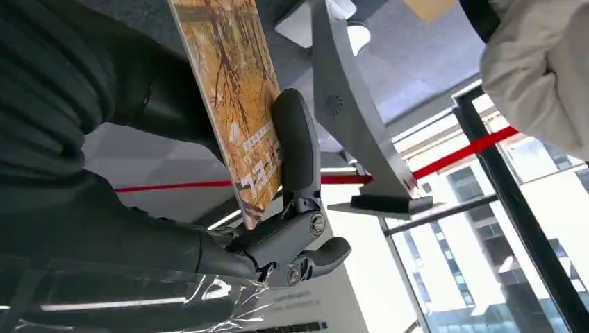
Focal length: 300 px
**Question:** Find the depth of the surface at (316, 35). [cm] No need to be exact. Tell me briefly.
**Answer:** The estimated depth of the surface at (316, 35) from the camera is 129 cm.

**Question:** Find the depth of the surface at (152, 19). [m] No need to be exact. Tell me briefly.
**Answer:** The distance between the lens and the surface at (152, 19) is 1.16 m.

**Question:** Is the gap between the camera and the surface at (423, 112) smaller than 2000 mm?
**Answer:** No

